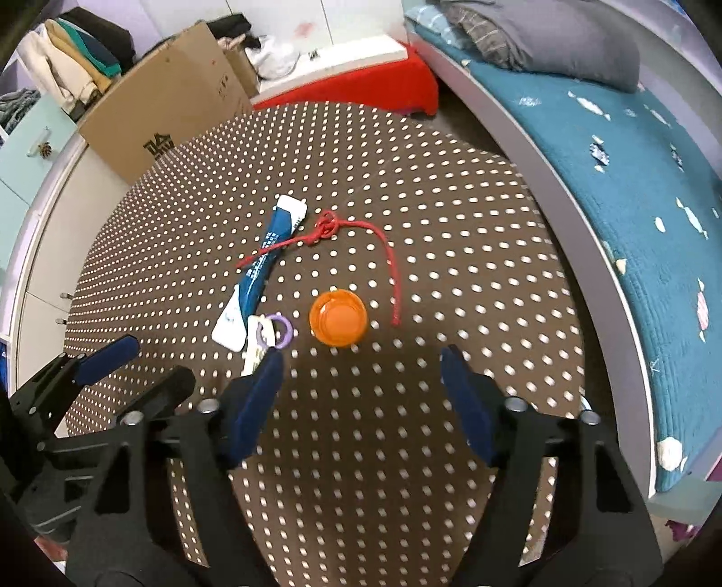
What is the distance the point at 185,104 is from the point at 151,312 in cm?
69.0

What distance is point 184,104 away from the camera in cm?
54.0

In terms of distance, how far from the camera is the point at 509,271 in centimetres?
14.6

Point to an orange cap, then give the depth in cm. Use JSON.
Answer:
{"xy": [339, 318], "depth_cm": 14.7}

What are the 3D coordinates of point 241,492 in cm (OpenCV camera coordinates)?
(-7.6, 13.3, 12.2)

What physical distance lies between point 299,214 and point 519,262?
0.142 metres

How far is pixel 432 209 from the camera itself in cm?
17.1

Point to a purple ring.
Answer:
(289, 334)

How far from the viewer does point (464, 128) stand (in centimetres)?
112.3

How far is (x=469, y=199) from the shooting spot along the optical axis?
0.555 ft

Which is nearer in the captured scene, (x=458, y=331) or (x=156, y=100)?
(x=458, y=331)

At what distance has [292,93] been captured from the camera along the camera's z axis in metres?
0.923

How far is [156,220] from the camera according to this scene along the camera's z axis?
23.3cm

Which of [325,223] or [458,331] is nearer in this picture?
[458,331]

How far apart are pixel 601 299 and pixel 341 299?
0.608 m

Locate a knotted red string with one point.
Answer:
(334,225)

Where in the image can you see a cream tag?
(254, 352)

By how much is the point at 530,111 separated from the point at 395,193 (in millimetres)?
706

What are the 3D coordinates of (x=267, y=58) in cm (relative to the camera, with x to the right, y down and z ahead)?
(-39.4, -90.0, 83.0)

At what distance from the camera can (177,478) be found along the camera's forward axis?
0.129 metres

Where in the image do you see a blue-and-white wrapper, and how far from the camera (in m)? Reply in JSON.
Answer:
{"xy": [266, 252], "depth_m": 0.168}
